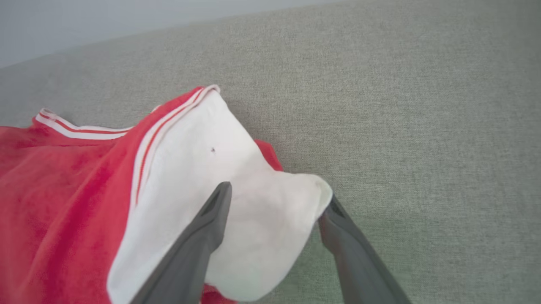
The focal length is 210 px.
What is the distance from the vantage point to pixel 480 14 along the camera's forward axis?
0.665ft

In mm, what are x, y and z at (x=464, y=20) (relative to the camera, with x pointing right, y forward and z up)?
(198, 201, 133)

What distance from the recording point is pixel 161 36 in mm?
270

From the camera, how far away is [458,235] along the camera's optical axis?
0.13 m

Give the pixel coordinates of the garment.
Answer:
[63,203]

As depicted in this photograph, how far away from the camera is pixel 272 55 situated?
21.1 cm

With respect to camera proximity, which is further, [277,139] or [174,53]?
[174,53]

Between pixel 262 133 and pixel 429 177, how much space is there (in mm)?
125

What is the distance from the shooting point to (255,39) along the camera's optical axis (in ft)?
0.75

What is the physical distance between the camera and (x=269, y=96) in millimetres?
188

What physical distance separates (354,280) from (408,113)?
0.15m

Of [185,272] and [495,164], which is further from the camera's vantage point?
[495,164]

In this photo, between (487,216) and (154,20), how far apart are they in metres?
0.55

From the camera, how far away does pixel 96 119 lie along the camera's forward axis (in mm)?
215

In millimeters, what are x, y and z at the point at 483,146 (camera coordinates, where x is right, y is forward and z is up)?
(156, 146, 4)

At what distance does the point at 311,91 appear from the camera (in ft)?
0.60

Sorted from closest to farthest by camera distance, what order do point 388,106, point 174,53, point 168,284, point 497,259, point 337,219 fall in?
point 168,284 < point 337,219 < point 497,259 < point 388,106 < point 174,53

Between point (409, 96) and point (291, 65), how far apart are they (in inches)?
4.14
